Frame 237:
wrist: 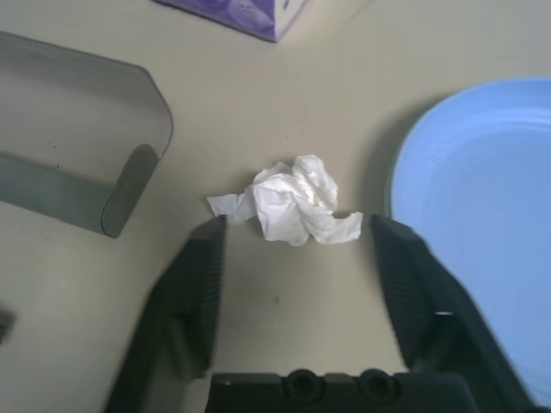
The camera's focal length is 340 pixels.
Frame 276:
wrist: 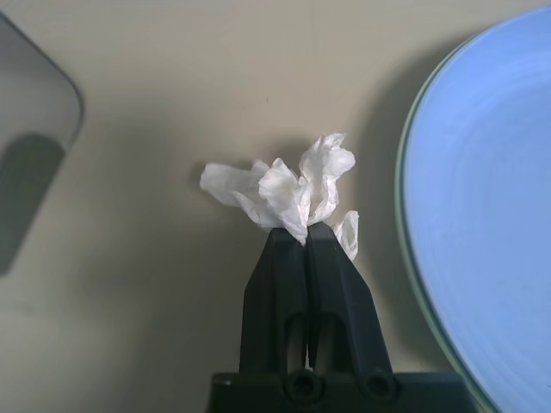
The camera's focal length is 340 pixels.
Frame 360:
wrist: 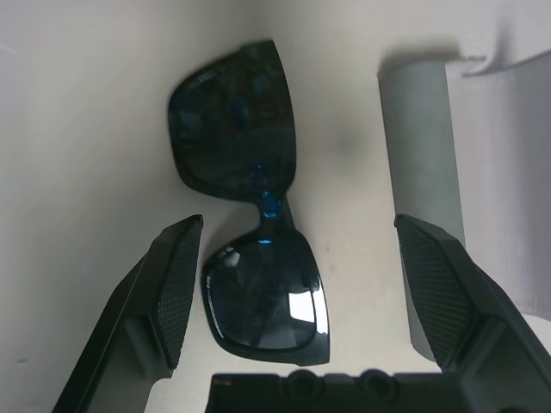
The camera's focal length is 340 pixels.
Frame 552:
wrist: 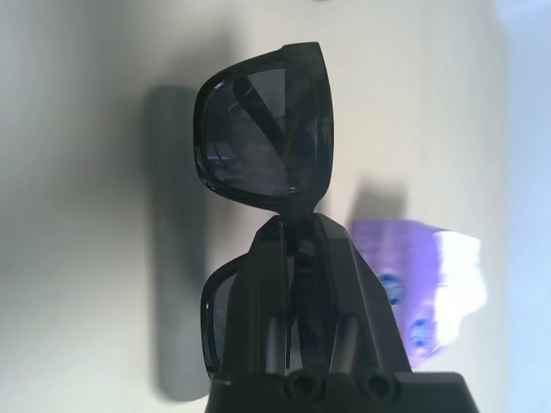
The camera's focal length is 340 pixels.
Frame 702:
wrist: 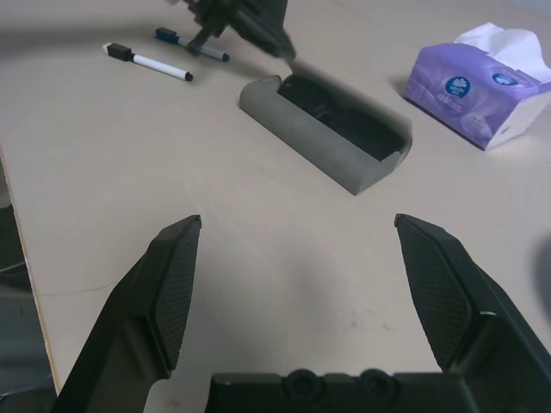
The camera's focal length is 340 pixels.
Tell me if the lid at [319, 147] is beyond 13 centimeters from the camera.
yes

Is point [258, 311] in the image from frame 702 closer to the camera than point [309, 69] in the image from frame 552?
no

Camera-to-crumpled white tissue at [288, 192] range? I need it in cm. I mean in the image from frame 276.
11 centimeters

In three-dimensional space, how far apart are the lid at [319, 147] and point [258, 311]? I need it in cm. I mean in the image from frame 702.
16 centimeters

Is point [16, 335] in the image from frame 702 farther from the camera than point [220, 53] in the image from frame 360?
yes

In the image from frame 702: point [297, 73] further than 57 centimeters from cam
no

